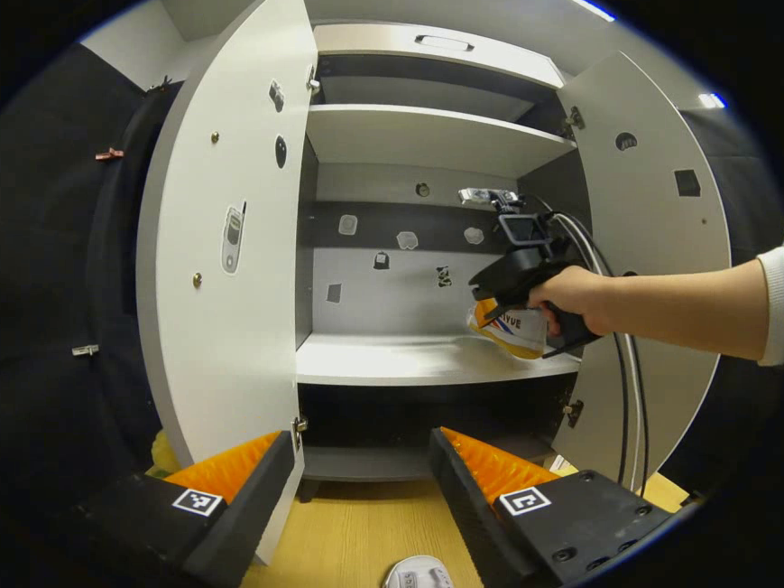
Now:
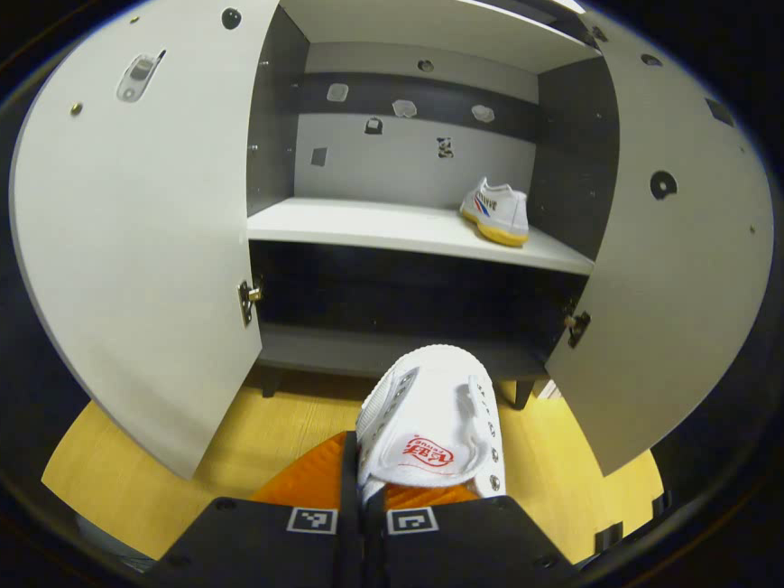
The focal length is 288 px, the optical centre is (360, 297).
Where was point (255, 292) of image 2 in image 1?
[303, 424]
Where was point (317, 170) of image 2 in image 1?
[332, 306]
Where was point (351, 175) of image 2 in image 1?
[363, 311]
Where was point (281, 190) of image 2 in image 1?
[304, 327]
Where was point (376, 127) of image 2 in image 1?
[384, 262]
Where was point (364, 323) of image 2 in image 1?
[390, 440]
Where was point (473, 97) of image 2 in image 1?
[464, 219]
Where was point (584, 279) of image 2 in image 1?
[574, 375]
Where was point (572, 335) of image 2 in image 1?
[571, 419]
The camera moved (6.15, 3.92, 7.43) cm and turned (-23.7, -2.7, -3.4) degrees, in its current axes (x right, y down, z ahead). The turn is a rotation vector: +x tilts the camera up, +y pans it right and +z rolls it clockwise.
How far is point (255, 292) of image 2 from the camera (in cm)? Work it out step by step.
In image 1: (303, 424)
Lens distortion: too large to triangulate
Estimated depth ≈ 35.5 cm
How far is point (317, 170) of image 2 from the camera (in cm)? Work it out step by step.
In image 1: (332, 306)
Lens distortion: too large to triangulate
Estimated depth ≈ 51.9 cm
